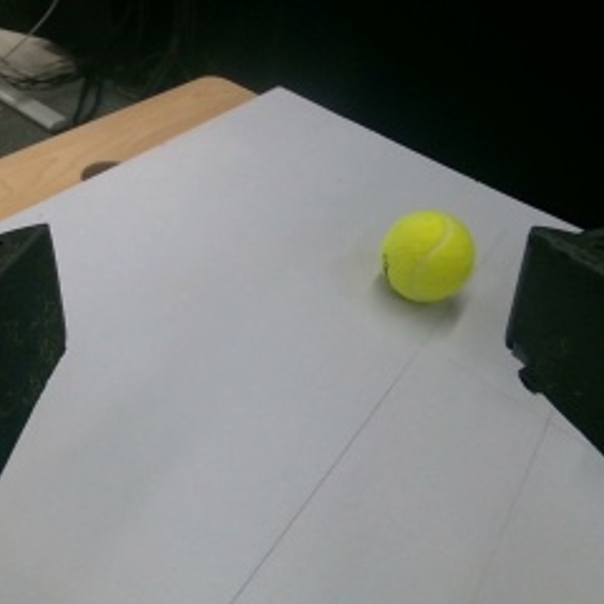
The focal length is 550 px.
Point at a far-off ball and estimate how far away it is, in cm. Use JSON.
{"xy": [429, 252], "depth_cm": 37.3}
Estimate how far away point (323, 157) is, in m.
0.551
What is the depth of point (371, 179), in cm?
53.4
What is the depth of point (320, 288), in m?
0.414
